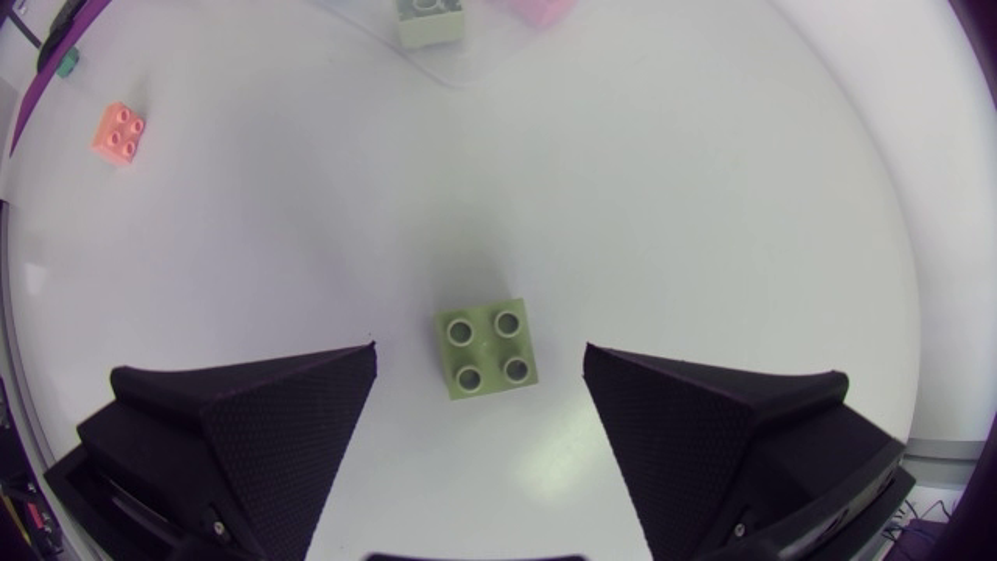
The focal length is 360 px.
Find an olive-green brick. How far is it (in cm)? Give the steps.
Pixel: (486, 351)
Edges: (442, 357), (531, 340)
Span in the image = √((531 − 442)² + (357 − 340)²) = 91 px
Actual span ≈ 3.1 cm
Distance = focal length × actual span ÷ span in the image = 360 × 3.1 ÷ 91 = 12.3 cm
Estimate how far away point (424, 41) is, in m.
0.149
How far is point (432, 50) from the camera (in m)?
0.159
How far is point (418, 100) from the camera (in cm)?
15.3
